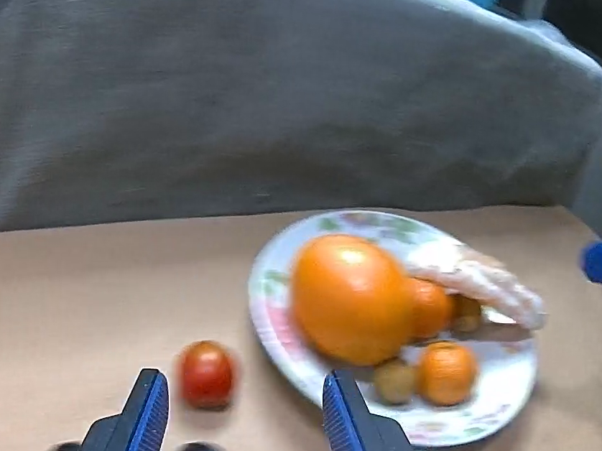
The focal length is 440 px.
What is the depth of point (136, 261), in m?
0.28
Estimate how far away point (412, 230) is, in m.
0.30
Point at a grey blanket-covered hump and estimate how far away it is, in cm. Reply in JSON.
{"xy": [144, 75], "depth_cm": 24.0}
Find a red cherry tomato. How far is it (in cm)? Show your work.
Pixel: (208, 367)
Edges: (207, 341), (207, 408)
Span in the image = 408 - 341 = 67 px
Actual span ≈ 3.2 cm
Depth = focal length · actual span / span in the image = 440 · 3.2 / 67 = 21.0 cm
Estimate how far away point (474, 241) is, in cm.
35.5
